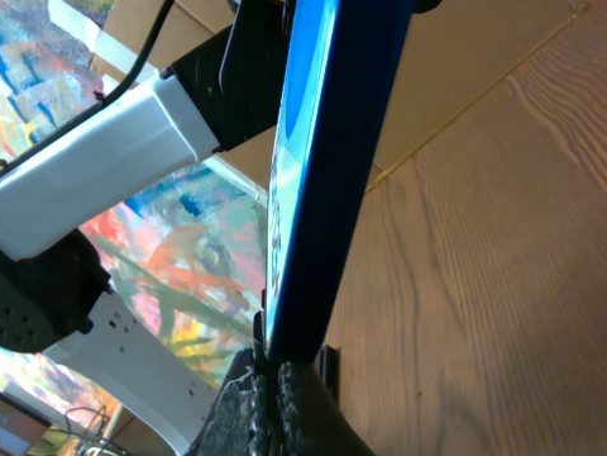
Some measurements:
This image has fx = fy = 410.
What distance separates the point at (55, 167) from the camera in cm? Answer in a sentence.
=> Judging by eye, the point at (55, 167) is 24.0 centimeters from the camera.
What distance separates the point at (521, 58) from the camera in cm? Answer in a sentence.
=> The distance between the lens and the point at (521, 58) is 70.5 centimeters.
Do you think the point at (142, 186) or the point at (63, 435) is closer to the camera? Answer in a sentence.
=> Between the point at (142, 186) and the point at (63, 435), the one that comes first in depth is the point at (142, 186).
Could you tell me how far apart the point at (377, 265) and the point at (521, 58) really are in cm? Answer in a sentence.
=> The actual distance between the point at (377, 265) and the point at (521, 58) is close to 41.1 centimeters.
